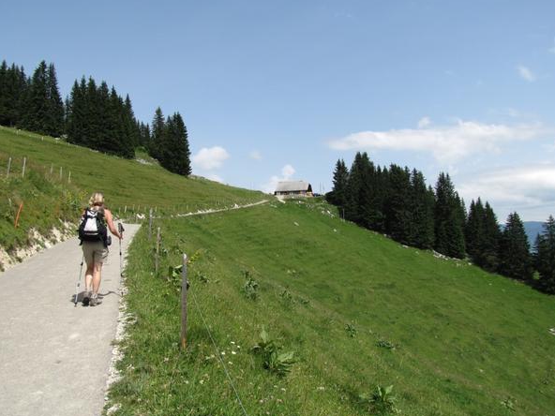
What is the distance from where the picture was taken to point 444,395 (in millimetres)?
16961

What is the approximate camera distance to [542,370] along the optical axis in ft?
127

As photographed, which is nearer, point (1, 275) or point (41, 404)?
point (41, 404)

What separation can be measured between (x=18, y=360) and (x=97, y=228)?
13.8ft

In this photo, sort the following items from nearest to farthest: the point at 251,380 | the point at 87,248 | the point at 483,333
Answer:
the point at 251,380 < the point at 87,248 < the point at 483,333

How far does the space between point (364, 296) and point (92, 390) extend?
41.4 meters

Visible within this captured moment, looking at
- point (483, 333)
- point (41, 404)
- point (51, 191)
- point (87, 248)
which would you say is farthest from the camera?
point (483, 333)

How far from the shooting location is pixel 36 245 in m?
18.6

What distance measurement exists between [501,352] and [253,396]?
4266cm

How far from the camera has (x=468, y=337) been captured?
40.9 meters

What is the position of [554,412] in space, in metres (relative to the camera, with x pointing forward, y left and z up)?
(30.23, -21.89, -16.21)

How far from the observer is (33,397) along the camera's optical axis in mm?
6034

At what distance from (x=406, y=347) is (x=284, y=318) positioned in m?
20.8

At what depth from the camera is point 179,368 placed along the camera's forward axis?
6790 millimetres

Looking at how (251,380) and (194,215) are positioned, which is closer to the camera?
(251,380)

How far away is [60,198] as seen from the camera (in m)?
26.4

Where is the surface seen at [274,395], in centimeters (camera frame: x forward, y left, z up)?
(697, 6, -349)

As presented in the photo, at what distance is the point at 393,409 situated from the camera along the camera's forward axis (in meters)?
9.77

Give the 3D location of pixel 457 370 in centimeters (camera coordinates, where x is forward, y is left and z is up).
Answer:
(3199, -1519, -1372)

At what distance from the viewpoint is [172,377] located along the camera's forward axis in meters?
6.57

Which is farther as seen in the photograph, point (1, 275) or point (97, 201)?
point (1, 275)

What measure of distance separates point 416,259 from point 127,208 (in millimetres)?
55403

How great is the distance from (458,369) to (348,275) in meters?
20.5
